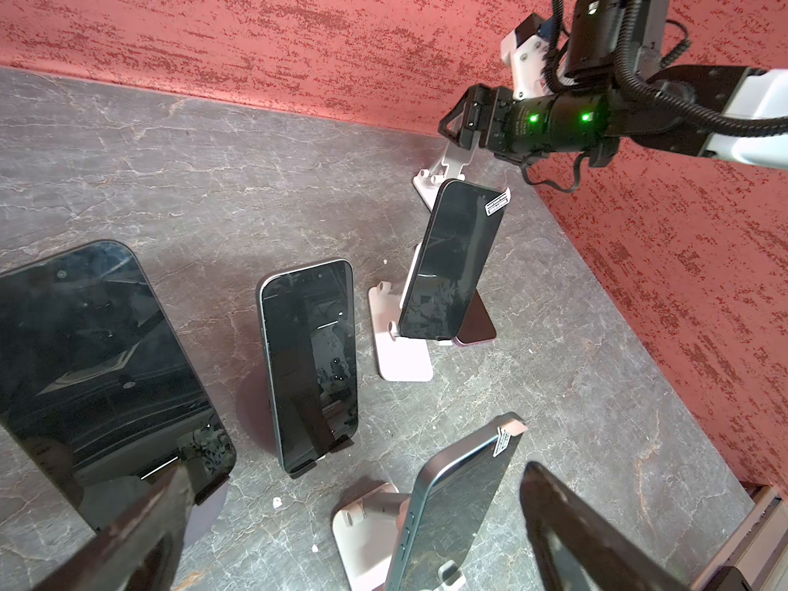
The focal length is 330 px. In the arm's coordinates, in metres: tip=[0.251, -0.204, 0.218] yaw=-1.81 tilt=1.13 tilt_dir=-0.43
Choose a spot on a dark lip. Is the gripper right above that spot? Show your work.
Dark lip: pixel (340, 444)
Where the gripper would land: (256, 523)
Offset right in the picture ≈ 0.054 m
Offset up in the picture ≈ 0.050 m
Picture right, in the arm's axes = (cos(yaw), sin(yaw)) = (cos(-1.81), sin(-1.81)) = (-0.237, -0.972)
Picture up, in the arm's axes = (-sin(yaw), cos(yaw)) = (0.972, -0.237)
Move = offset right * picture right + offset up * picture up = 0.054 * (-0.237, -0.972) + 0.050 * (0.972, -0.237) = (0.036, -0.064) m
New position = tip + move = (0.251, -0.204) + (0.036, -0.064) = (0.287, -0.268) m
Distance to move = sqrt(0.036^2 + (-0.064)^2) = 0.073 m
Lined up (within 0.02 m)? 0.073 >= 0.02, so no
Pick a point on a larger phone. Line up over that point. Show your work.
Larger phone: pixel (76, 369)
Where the gripper would land: (256, 523)
Offset right in the picture ≈ -0.105 m
Offset up in the picture ≈ 0.047 m
Picture right, in the arm's axes = (cos(yaw), sin(yaw)) = (cos(-1.81), sin(-1.81)) = (-0.237, -0.972)
Picture up, in the arm's axes = (-sin(yaw), cos(yaw)) = (0.972, -0.237)
Move = offset right * picture right + offset up * picture up = -0.105 * (-0.237, -0.972) + 0.047 * (0.972, -0.237) = (0.071, 0.091) m
New position = tip + move = (0.251, -0.204) + (0.071, 0.091) = (0.322, -0.113) m
Distance to move = sqrt(0.071^2 + 0.091^2) = 0.115 m
Lined up to begin with (within 0.02 m)? 0.115 >= 0.02, so no
